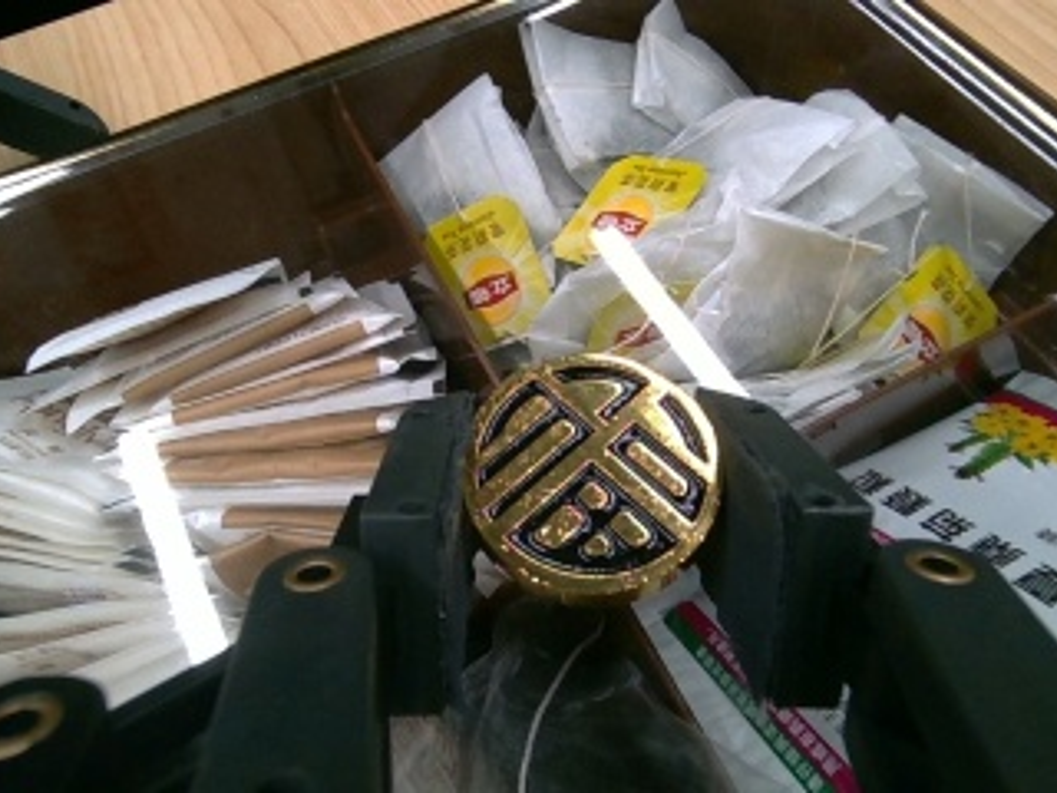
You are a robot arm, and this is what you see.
Input: What does the gold medallion measure across? No need to be exact. Tell me briefly.
Output: Looks like 29 mm.
Input: Where along the depth axis is the gold medallion, counting from the camera? No need to be exact. Tell me briefly.
Output: Close to 84 mm.
